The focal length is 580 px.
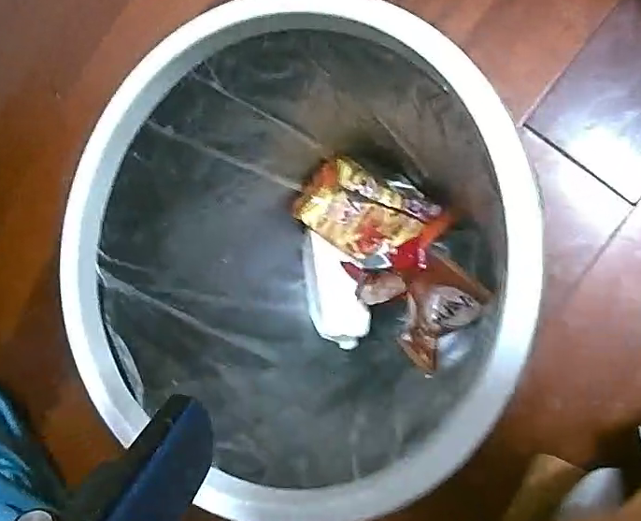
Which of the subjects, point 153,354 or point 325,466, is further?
point 153,354

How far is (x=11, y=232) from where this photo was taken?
2.317 ft

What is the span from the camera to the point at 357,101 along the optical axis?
0.337 meters

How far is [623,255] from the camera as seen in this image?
1.426 feet

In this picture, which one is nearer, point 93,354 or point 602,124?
point 93,354

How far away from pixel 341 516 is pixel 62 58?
0.692 meters

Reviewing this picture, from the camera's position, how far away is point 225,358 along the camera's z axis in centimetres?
37.0

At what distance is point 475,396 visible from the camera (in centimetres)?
21.3

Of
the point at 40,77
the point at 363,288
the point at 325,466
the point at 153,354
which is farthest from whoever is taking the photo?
the point at 40,77

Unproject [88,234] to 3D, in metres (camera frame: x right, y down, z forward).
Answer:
(-0.131, -0.013, 0.304)

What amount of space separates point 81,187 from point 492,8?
0.393 m

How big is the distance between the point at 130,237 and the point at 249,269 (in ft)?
0.403

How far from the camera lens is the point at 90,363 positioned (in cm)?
29.0

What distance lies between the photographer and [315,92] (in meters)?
0.331

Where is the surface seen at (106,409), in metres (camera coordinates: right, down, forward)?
(-0.115, 0.077, 0.283)

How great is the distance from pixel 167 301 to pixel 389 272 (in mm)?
159

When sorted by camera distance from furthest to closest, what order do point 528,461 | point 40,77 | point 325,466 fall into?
point 40,77 > point 528,461 > point 325,466

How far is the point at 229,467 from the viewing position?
277 millimetres

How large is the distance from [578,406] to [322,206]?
271mm

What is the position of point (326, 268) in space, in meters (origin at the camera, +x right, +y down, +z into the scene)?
(0.005, 0.007, 0.454)

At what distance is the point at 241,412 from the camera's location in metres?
0.338

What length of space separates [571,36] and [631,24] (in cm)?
5.8

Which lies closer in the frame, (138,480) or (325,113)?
(138,480)
